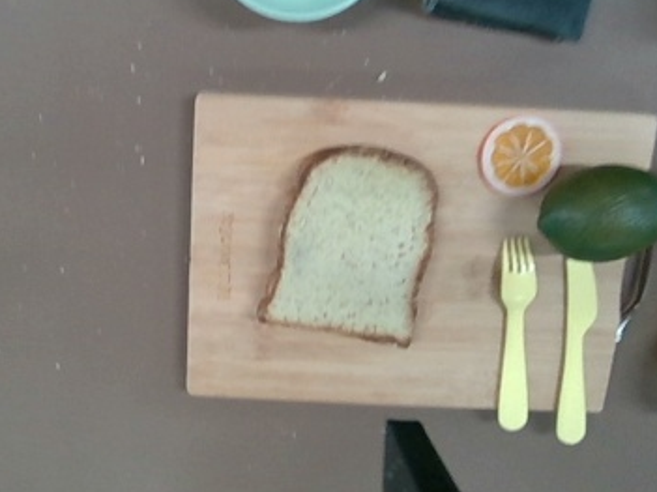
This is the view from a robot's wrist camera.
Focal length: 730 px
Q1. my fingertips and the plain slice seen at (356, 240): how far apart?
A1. About 372 millimetres from the plain slice seen at (356, 240).

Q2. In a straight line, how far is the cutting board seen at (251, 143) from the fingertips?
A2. Roughly 368 millimetres.

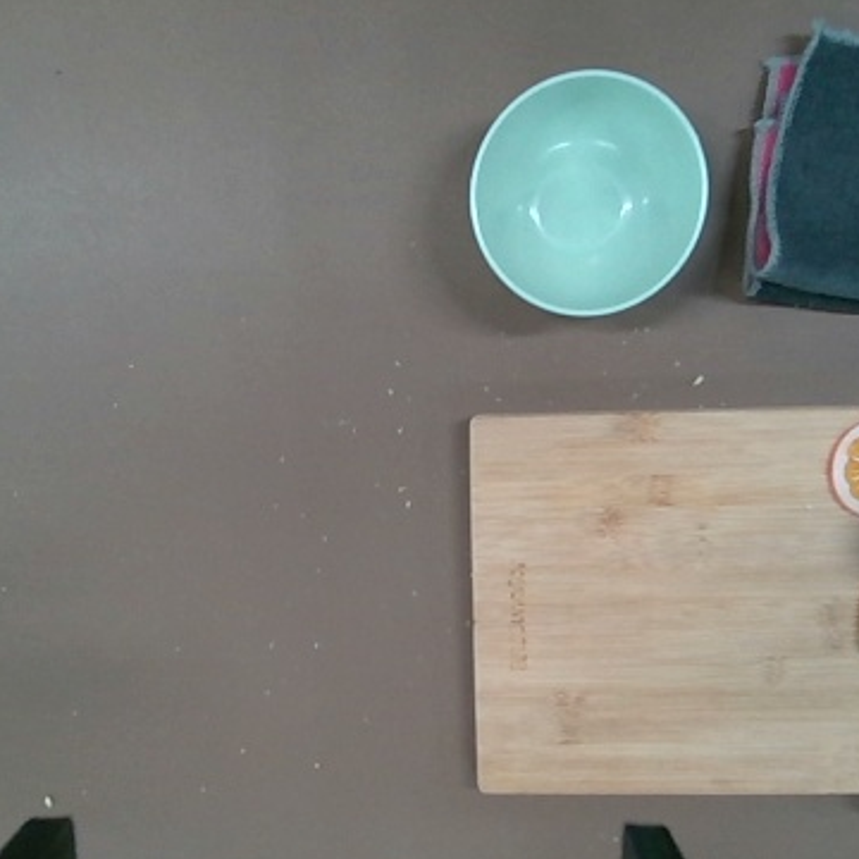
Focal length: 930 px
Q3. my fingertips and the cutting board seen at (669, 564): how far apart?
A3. About 412 millimetres from the cutting board seen at (669, 564).

